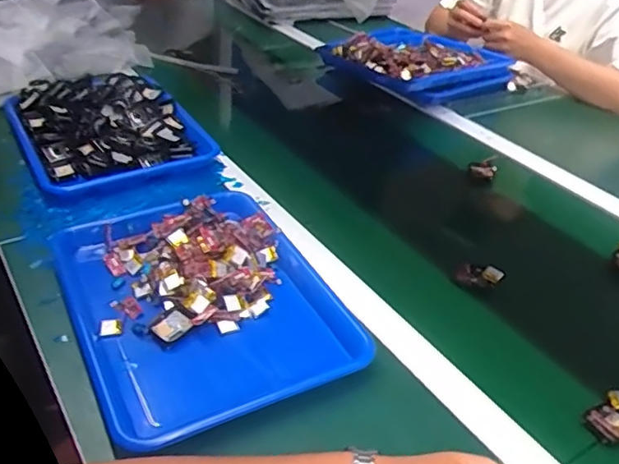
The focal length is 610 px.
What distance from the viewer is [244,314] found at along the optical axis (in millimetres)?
625

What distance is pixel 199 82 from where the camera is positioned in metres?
1.24

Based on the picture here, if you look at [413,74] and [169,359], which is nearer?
[169,359]

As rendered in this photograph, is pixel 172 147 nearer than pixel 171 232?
No

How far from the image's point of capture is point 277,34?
1412mm

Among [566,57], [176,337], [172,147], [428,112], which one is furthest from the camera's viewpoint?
[566,57]

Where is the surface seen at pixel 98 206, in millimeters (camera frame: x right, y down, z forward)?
(-269, -32, 775)

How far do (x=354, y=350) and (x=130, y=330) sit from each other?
0.730 feet

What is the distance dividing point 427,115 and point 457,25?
12.96 inches

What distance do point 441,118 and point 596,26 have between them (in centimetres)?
39.1

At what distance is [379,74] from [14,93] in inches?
22.79

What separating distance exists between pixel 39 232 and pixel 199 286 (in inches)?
9.73

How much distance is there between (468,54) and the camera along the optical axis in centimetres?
115.6

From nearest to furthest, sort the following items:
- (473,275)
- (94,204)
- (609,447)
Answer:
1. (609,447)
2. (473,275)
3. (94,204)

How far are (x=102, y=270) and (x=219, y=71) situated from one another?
2.121ft

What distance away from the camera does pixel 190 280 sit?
24.21 inches

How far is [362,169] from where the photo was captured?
1.23m

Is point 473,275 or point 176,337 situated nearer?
point 176,337

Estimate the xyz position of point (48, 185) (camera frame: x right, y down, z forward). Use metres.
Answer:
(-0.336, -0.060, 0.785)

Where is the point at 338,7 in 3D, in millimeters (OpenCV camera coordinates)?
(67, -526, 1444)

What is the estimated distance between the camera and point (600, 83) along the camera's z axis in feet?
3.81

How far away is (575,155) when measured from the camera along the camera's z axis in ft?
3.76

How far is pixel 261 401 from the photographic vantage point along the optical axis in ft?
1.70
